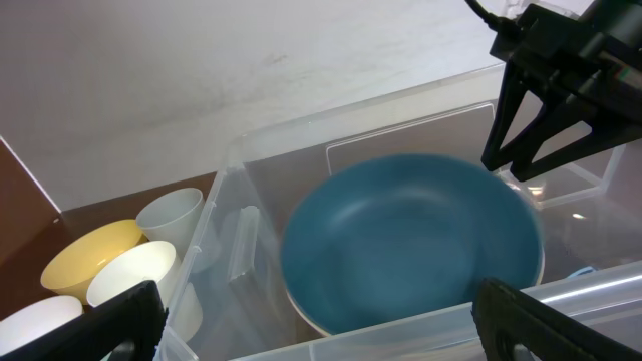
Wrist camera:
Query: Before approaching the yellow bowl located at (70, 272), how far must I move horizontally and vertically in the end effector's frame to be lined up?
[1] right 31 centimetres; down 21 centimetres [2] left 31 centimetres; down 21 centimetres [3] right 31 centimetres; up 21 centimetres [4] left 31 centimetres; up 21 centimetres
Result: 2
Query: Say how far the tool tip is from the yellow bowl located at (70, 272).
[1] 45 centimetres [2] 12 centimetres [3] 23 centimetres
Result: 1
